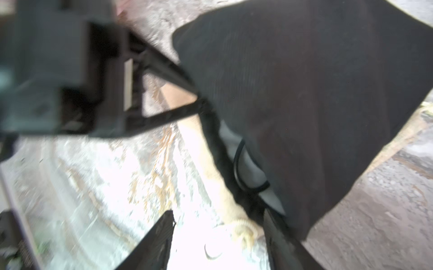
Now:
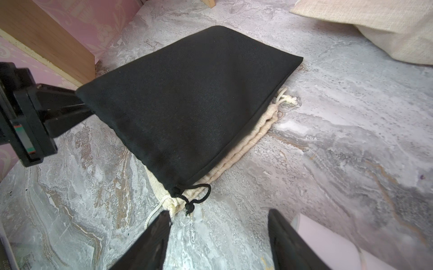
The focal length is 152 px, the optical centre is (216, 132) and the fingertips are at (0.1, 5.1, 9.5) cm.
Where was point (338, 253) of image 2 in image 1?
out of view
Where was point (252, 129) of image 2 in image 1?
[379, 148]
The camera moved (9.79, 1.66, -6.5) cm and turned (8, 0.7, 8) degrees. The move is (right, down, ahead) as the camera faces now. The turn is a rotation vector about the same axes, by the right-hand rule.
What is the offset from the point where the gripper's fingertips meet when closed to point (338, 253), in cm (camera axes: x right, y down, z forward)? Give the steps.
Match in image 1: out of view, so can't triangulate
Estimated depth ≈ 10.0 cm
Right of the camera ≈ 8.0 cm
Down from the camera ≈ 7.5 cm
From the fingertips = (right, down, depth) − fingertips = (8.0, 7.5, 10.0) − (0.1, 5.1, 9.5) = (7.9, 2.4, 0.5) cm
Between the fingers? no
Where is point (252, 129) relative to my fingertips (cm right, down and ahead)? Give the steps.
Match in image 1: (379, 148)
Lens distortion: small
Corrected for the turn = (379, 148) rotated by (-8, -0.7, -8) degrees = (379, 146)
Disparity in x = 379 − 252 = 127 px
Pixels from centre = 379 − 216 = 163 px
Depth = (focal length × move right − pixels from centre × move ahead) ÷ disparity = (152 × 9.79 − 163 × (-6.5)) ÷ 127 = (1488.08 − (-1059.5)) ÷ 127 = 2547.58 ÷ 127 = 20.1 cm
Right of the camera = (x − centre x) × depth ÷ focal length = (252 − 216) × 20.1 ÷ 152 = 4.8 cm
Down from the camera = (y − centre y) × depth ÷ focal length = (129 − 132) × 20.1 ÷ 152 = -0.4 cm
From the fingertips = (right, down, depth) − fingertips = (4.8, -0.4, 20.1) − (0.1, 5.1, 9.5) = (4.7, -5.5, 10.6) cm
Between the fingers? no
